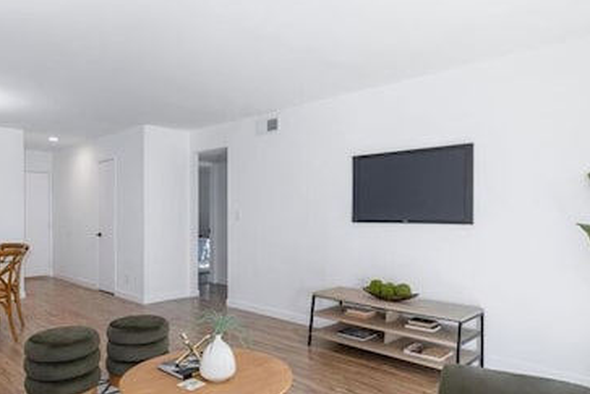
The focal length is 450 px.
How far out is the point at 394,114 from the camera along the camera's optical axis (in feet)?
13.9

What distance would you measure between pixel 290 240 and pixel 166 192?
2194 mm

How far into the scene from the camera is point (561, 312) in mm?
3241

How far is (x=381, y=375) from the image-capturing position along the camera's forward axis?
3432mm

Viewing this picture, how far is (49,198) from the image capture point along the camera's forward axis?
8.35 meters

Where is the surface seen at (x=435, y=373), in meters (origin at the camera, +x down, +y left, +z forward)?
(1.40, -1.09, 3.49)

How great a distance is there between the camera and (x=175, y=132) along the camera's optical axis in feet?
21.1

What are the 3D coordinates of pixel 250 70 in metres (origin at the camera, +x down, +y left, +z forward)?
(-1.06, 0.39, 3.85)

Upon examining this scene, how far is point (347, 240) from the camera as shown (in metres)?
4.56

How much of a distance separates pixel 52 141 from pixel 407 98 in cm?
591

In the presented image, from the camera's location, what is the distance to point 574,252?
3205 millimetres

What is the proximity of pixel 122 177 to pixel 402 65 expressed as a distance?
175 inches

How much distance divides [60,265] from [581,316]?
798 centimetres

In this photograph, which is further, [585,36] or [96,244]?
[96,244]

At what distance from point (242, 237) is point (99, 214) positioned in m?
2.82

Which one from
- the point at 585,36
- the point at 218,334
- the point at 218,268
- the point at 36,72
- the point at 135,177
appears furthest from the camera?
the point at 218,268

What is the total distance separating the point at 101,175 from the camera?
23.2 ft

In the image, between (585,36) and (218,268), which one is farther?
(218,268)

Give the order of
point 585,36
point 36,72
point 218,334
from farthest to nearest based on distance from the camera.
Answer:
point 36,72 > point 585,36 > point 218,334

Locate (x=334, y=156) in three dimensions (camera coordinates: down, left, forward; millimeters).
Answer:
(-408, -403, 4720)

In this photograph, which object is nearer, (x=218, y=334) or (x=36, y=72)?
(x=218, y=334)

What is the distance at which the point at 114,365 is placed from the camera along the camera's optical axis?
3.01 metres

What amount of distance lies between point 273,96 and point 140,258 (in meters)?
3.01
